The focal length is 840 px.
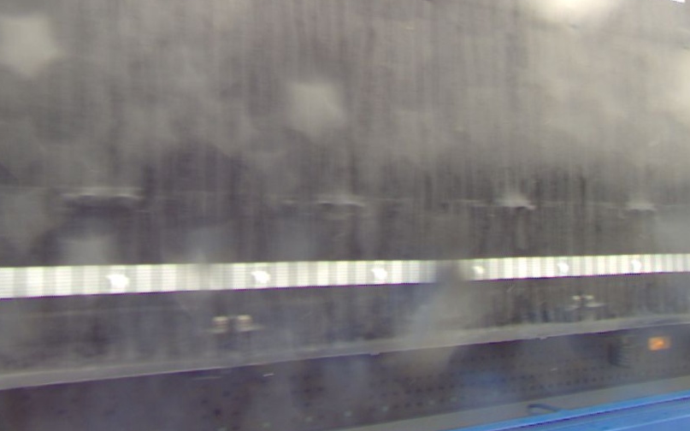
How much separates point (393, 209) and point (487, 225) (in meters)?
0.32

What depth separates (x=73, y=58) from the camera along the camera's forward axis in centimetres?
147

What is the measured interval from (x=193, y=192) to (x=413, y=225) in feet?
1.91

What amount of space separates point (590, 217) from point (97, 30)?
4.97 ft

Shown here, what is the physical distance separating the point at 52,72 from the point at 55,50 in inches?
2.0

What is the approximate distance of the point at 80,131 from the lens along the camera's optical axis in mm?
1513

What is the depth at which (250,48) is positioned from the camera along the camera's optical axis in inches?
66.4

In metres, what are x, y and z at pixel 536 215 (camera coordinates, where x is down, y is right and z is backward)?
(0.00, 0.49, -2.32)

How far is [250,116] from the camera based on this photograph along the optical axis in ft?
5.80

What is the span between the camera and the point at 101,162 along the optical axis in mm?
1547

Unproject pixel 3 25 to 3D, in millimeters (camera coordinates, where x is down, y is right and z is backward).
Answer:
(-320, -598, -1396)

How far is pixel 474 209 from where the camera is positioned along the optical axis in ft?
7.01

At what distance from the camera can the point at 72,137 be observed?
4.95 feet

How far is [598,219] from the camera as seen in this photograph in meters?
2.51

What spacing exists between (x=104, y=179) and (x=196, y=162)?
211 millimetres

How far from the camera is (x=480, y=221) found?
2179 mm

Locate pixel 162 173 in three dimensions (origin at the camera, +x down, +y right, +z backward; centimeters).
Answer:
(-8, -36, -164)

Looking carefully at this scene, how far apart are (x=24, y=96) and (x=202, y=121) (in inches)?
14.4
